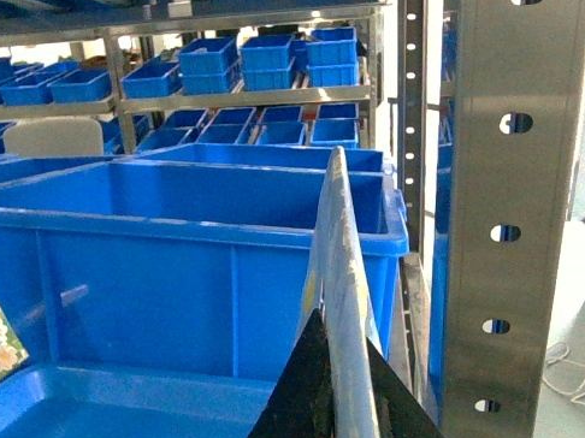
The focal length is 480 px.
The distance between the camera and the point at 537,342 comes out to 24 centimeters.
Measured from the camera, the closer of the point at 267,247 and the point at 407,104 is the point at 267,247.
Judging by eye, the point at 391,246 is 39 centimeters from the camera.
